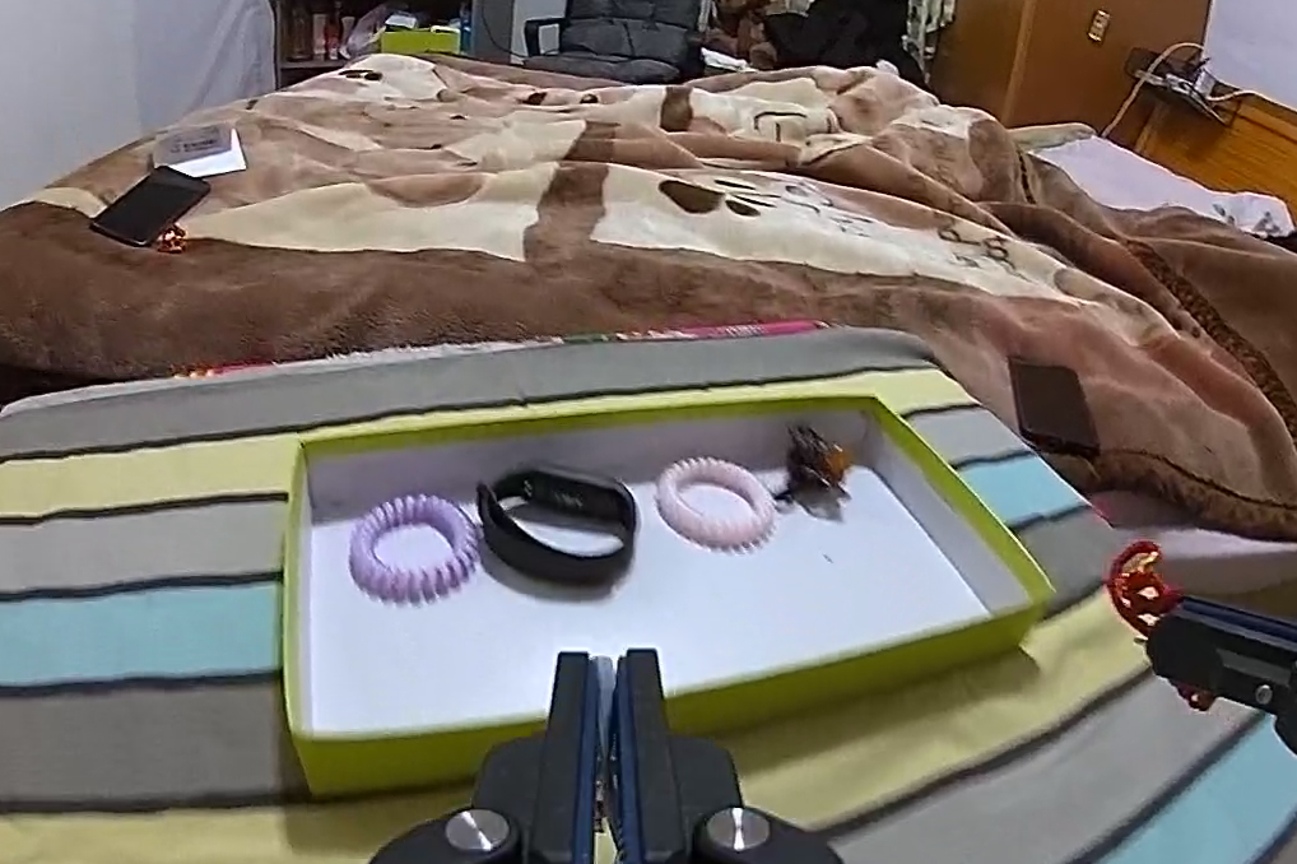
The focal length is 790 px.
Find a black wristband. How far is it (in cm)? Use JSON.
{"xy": [587, 500], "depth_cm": 32.6}
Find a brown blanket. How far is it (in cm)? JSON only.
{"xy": [404, 201], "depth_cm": 81.7}
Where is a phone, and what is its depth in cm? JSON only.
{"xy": [142, 213], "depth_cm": 71.4}
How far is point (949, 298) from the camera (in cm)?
73.1
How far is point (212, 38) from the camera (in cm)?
183.9
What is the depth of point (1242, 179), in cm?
119.4
